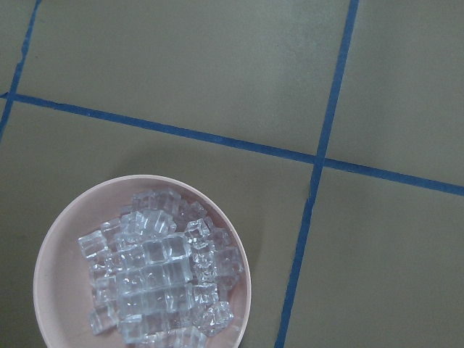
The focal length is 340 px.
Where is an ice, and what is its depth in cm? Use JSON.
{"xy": [102, 318], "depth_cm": 34.4}
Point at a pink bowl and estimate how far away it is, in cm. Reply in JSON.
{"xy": [61, 288], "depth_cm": 33.7}
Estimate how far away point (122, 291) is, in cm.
34.1
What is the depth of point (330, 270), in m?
0.372
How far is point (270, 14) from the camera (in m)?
0.410
